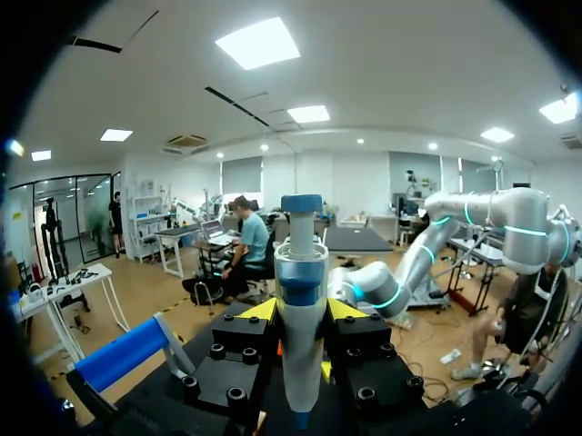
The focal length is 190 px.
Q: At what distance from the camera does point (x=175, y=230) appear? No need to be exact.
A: 3.0 metres.
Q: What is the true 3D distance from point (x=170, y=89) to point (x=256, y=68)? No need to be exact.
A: 1.1 metres.
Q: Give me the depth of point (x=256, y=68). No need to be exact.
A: 1.5 metres.
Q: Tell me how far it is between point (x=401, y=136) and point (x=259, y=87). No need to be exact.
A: 3.0 metres.
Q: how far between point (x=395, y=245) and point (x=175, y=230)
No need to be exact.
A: 5.0 metres.
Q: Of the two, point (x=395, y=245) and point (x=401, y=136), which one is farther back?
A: Point (x=395, y=245).
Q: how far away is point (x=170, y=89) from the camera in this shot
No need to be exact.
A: 1.4 metres.
